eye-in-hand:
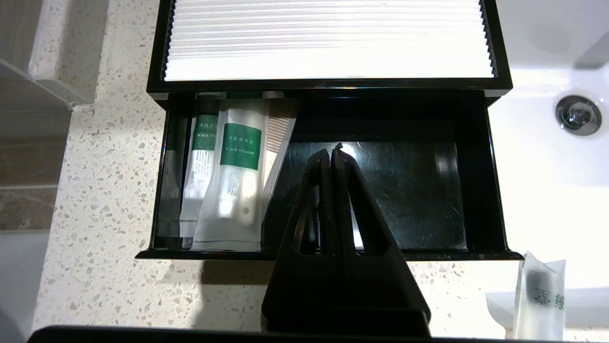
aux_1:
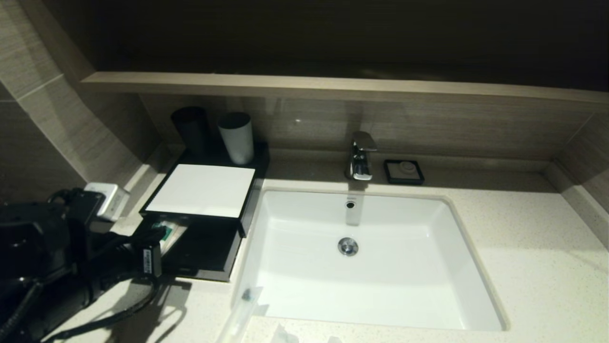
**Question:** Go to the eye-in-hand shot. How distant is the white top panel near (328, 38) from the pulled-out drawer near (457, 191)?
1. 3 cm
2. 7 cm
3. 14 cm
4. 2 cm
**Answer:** 3

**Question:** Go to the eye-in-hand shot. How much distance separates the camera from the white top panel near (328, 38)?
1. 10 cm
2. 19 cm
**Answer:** 2

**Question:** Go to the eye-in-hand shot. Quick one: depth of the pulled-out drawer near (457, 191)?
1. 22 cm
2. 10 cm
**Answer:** 1

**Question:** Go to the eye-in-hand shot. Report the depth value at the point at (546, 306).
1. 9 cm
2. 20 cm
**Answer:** 2

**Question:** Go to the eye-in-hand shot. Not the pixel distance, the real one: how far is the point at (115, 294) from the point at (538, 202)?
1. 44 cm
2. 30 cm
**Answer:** 1

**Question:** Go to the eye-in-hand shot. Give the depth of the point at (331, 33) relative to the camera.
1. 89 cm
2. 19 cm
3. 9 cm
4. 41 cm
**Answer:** 2

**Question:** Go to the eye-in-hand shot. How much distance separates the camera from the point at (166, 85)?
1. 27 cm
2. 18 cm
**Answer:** 2

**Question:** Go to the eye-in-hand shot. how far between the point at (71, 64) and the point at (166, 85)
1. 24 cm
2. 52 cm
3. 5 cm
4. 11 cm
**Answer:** 4

